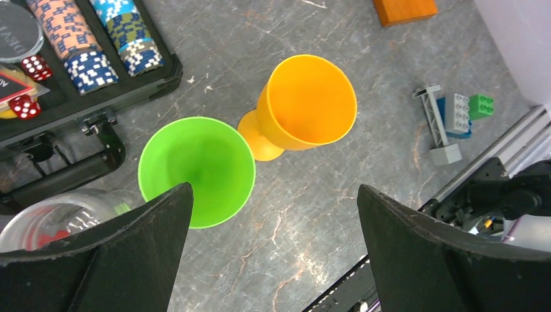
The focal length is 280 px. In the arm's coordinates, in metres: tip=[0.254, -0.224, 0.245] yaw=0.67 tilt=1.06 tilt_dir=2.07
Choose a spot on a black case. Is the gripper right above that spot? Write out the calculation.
Black case: at (71, 110)
Going straight down, the gripper lands at: (249, 194)
Gap right in the picture ≈ -0.162 m
Gap up in the picture ≈ 0.087 m
Picture right, in the arm's axes = (cos(yaw), sin(yaw)) = (cos(0.67), sin(0.67)) = (0.784, 0.621)
Picture up, in the arm's axes = (-sin(yaw), cos(yaw)) = (-0.621, 0.784)
Move = gap right × picture right + gap up × picture up = -0.162 × (0.784, 0.621) + 0.087 × (-0.621, 0.784) = (-0.181, -0.032) m
Goal = tip + move = (0.254, -0.224) + (-0.181, -0.032) = (0.073, -0.256) m
Distance to move = √((-0.181)² + (-0.032)²) = 0.184 m
Lined up (within 0.02 m)? 0.184 ≥ 0.02, so no
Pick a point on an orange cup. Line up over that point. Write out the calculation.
Orange cup: at (301, 119)
Going straight down, the gripper lands at: (249, 194)
Gap right in the picture ≈ 0.076 m
Gap up in the picture ≈ 0.088 m
Picture right, in the arm's axes = (cos(yaw), sin(yaw)) = (cos(0.67), sin(0.67)) = (0.784, 0.621)
Picture up, in the arm's axes = (-sin(yaw), cos(yaw)) = (-0.621, 0.784)
Move = gap right × picture right + gap up × picture up = 0.076 × (0.784, 0.621) + 0.088 × (-0.621, 0.784) = (0.005, 0.116) m
Goal = tip + move = (0.254, -0.224) + (0.005, 0.116) = (0.259, -0.108) m
Distance to move = √(0.005² + 0.116²) = 0.116 m
Lined up before the move (within 0.02 m)? 0.116 ≥ 0.02, so no
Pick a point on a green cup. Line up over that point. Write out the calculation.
Green cup: at (197, 153)
Going straight down, the gripper lands at: (249, 194)
Gap right in the picture ≈ -0.038 m
Gap up in the picture ≈ 0.044 m
Picture right, in the arm's axes = (cos(yaw), sin(yaw)) = (cos(0.67), sin(0.67)) = (0.784, 0.621)
Picture up, in the arm's axes = (-sin(yaw), cos(yaw)) = (-0.621, 0.784)
Move = gap right × picture right + gap up × picture up = -0.038 × (0.784, 0.621) + 0.044 × (-0.621, 0.784) = (-0.057, 0.011) m
Goal = tip + move = (0.254, -0.224) + (-0.057, 0.011) = (0.197, -0.213) m
Distance to move = √((-0.057)² + 0.011²) = 0.058 m
Lined up before the move (within 0.02 m)? 0.058 ≥ 0.02, so no
